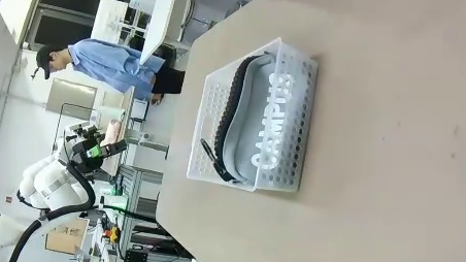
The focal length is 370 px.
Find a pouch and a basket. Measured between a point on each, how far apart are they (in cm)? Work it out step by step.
Pouch: pixel (240, 113), depth ≈ 52.2 cm
Basket: pixel (302, 122), depth ≈ 50.2 cm
Difference across the image ≈ 8.6 cm
Depth difference = 52.2 - 50.2 = 2.0 cm
Total distance = √(difference across the image² + depth difference²) = √(8.6² + 2.0²) = 8.8 cm
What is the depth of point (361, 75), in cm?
41.8
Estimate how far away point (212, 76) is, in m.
0.717
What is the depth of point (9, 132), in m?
5.463
